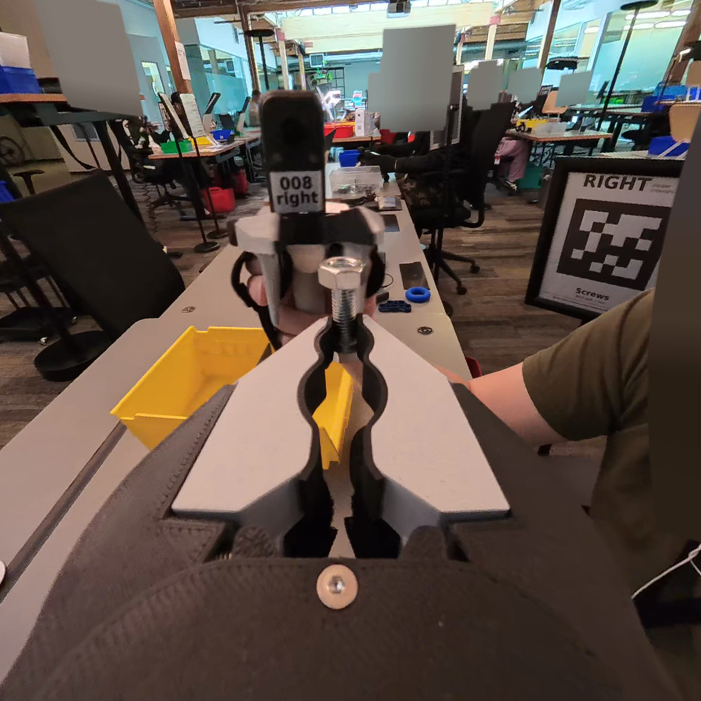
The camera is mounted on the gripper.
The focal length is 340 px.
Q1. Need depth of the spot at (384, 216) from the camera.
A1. Somewhere near 159.0 cm.

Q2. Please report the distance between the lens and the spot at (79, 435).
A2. Estimated at 54.0 cm.

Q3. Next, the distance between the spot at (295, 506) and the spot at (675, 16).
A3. I'd say 774.3 cm.

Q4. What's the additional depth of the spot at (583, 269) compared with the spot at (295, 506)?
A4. Close to 61.4 cm.

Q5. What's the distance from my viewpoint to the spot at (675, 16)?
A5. Approximately 458.1 cm.

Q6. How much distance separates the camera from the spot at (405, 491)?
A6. 6.8 cm.

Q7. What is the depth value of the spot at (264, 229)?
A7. Close to 14.2 cm.

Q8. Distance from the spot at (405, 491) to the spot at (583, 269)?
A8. Looks like 79.2 cm.

